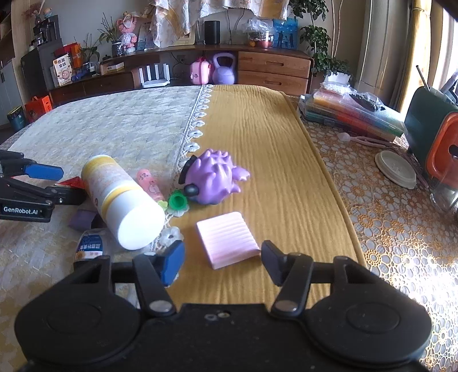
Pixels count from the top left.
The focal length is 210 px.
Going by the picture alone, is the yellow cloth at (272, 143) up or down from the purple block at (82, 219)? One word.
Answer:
up
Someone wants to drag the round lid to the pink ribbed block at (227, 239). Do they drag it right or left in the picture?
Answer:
left
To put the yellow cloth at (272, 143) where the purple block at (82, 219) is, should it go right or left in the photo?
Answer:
left
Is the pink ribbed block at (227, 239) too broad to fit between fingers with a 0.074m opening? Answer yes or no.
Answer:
no
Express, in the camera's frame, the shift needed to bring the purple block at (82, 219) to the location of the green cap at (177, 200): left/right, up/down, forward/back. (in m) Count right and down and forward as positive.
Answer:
0.093, -0.018, 0.026
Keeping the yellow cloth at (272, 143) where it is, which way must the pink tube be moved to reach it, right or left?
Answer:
right
